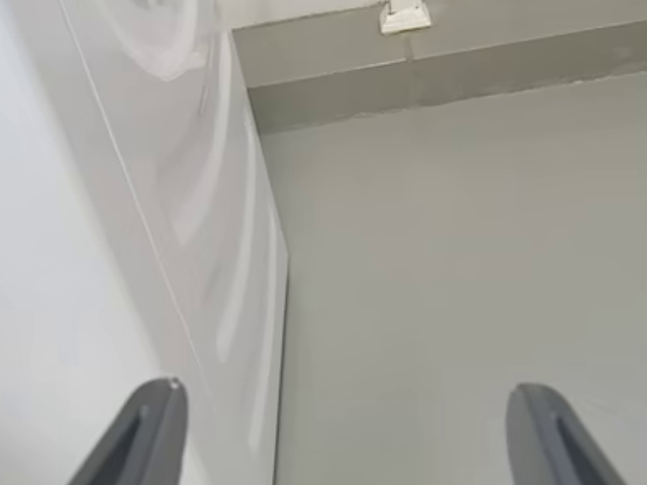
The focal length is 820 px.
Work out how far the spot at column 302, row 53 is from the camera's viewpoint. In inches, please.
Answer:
44.3 in.
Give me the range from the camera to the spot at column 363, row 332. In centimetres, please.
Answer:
74.9 cm.
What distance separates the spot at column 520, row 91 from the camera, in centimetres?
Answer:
107.2 cm.
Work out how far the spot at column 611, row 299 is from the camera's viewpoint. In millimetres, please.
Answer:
718 mm.
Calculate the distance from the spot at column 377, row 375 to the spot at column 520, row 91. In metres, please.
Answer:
0.529 m.
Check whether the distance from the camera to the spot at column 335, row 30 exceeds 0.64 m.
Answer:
Yes.
